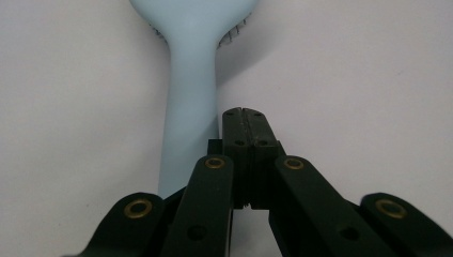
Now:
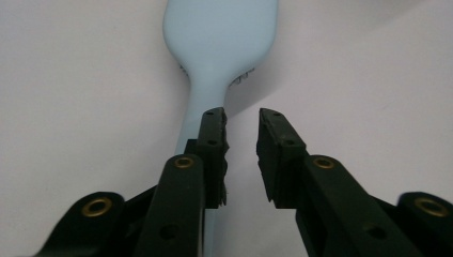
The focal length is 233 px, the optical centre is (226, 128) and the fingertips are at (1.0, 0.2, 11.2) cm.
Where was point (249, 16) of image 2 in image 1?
out of view
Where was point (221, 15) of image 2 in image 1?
out of view
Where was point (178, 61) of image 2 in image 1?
[153, 25]
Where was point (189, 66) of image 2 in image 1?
[167, 32]
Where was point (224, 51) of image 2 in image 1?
[206, 5]
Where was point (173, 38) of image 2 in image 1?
out of view
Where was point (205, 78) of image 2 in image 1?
[187, 45]
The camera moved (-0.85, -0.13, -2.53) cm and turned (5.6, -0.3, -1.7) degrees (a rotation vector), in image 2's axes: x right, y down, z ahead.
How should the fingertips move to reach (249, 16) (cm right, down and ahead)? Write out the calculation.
Match in image 1: out of view, so can't triangulate
Estimated depth ≈ 14.3 cm
Right of the camera = (x − centre x) × depth ÷ focal length = (249 − 226) × 14.3 ÷ 233 = 1.4 cm
Down from the camera = (y − centre y) × depth ÷ focal length = (16 − 128) × 14.3 ÷ 233 = -6.9 cm
From the fingertips = (right, down, depth) − fingertips = (1.4, -6.9, 14.3) − (1.0, 0.2, 11.2) = (0.4, -7.1, 3.1) cm
Would the fingertips close on that exact spot? no
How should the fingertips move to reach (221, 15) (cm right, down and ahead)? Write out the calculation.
Match in image 1: out of view, so can't triangulate
Estimated depth ≈ 14.0 cm
Right of the camera = (x − centre x) × depth ÷ focal length = (221 − 226) × 14.0 ÷ 233 = -0.3 cm
Down from the camera = (y − centre y) × depth ÷ focal length = (15 − 128) × 14.0 ÷ 233 = -6.8 cm
From the fingertips = (right, down, depth) − fingertips = (-0.3, -6.8, 14.0) − (1.0, 0.2, 11.2) = (-1.3, -7.0, 2.8) cm
Would the fingertips close on that exact spot? no
